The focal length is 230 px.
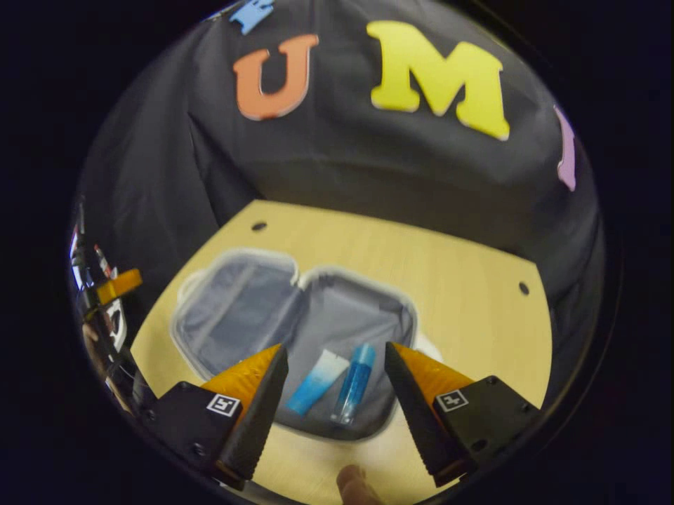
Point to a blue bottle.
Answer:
[354,382]

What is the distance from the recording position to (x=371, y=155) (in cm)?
56.1

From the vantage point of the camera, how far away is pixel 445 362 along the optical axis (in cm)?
33.5

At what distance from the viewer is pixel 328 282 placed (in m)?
0.41

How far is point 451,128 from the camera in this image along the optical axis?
1.407 ft

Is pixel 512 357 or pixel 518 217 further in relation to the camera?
pixel 518 217

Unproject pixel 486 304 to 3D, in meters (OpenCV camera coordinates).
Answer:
(0.344, 0.123, 0.433)

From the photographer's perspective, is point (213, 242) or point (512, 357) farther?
point (213, 242)

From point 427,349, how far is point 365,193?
19.47 inches

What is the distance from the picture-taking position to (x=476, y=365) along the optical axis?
0.32 metres

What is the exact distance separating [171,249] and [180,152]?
15.97 inches

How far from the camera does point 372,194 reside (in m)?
0.65

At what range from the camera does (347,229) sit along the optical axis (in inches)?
23.91

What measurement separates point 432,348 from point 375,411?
0.555ft

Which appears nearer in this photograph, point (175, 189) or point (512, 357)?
point (512, 357)

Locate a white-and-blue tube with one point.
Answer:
(316, 382)

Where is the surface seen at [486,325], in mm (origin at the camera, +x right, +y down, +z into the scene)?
(321, 164, 390)

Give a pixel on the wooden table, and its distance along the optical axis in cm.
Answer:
(467, 280), 49.0 cm

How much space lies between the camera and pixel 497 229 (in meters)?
0.57

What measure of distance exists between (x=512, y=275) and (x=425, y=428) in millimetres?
630
